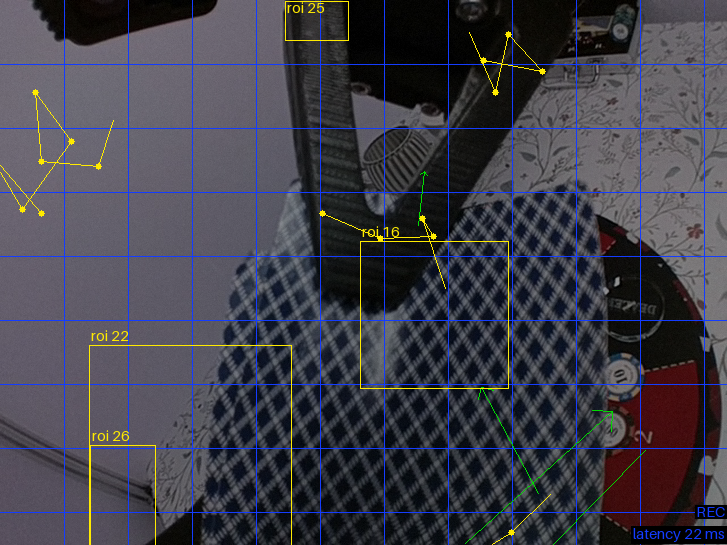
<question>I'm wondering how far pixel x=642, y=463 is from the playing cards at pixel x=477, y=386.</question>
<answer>~26.0 centimeters</answer>
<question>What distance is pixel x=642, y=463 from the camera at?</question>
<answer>~19.9 centimeters</answer>
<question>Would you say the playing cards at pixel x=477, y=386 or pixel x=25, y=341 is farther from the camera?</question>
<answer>Pixel x=25, y=341</answer>
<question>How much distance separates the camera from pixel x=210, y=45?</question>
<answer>~51.8 centimeters</answer>
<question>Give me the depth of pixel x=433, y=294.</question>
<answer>~6.5 centimeters</answer>
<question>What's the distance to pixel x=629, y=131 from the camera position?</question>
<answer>~37.5 centimeters</answer>
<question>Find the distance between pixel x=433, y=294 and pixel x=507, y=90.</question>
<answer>~4.3 centimeters</answer>
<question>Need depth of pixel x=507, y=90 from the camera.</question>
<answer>~6.7 centimeters</answer>
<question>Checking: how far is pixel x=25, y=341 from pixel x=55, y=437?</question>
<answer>~17.3 centimeters</answer>
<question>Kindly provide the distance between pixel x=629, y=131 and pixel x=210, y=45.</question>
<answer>~61.4 centimeters</answer>
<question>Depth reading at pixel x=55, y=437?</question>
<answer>~45.5 centimeters</answer>
